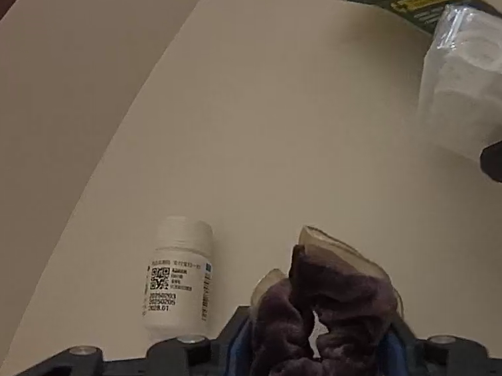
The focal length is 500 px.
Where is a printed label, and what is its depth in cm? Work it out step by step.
Pixel: (180, 276)
Endpoints: (174, 323), (180, 256)
Span in pixels = √((180 − 174)² + (323 − 256)²) = 67 px
Physical span ≈ 2.7 cm
Depth = focal length × physical span ÷ span in pixels = 500 × 2.7 ÷ 67 = 20.1 cm
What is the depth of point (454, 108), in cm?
17.9
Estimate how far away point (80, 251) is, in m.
0.219
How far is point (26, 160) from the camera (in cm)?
18.2
